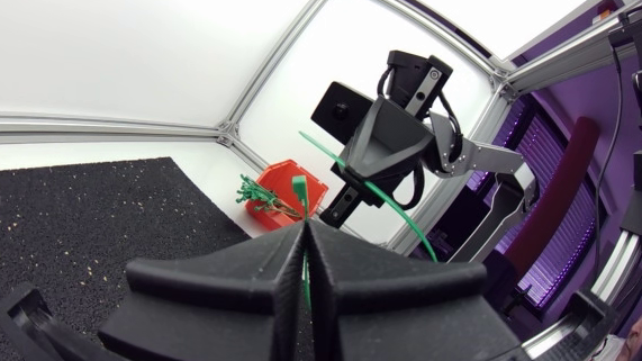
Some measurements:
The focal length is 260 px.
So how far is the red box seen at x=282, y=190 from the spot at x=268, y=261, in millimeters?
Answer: 694
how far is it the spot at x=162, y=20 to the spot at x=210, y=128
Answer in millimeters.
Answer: 450
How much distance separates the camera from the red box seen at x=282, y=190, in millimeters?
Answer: 743
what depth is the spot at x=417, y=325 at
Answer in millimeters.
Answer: 37
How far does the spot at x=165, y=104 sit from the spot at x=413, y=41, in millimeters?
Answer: 790
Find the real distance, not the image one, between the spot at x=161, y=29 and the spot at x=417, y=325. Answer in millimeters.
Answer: 593
